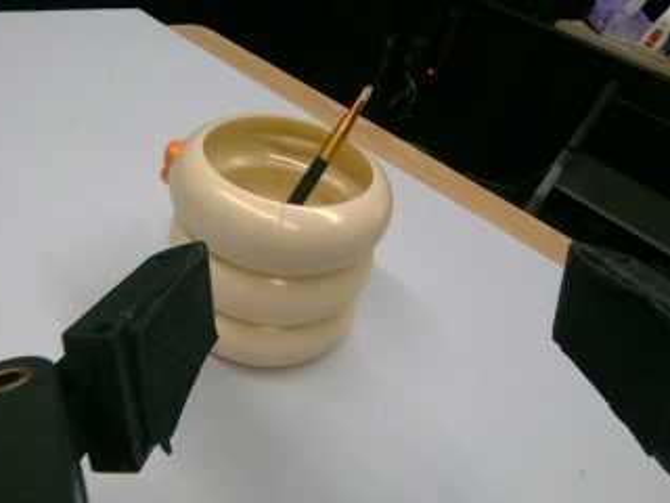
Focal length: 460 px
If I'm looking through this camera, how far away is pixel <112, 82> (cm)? 42.9
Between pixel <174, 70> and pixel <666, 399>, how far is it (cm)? 51.2
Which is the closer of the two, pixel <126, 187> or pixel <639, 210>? pixel <126, 187>
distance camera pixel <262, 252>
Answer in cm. 18.2
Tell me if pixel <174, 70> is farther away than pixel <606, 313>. Yes
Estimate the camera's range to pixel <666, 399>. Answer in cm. 6.9
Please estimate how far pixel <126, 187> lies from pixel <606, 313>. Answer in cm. 31.3
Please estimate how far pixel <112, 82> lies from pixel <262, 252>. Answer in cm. 34.4
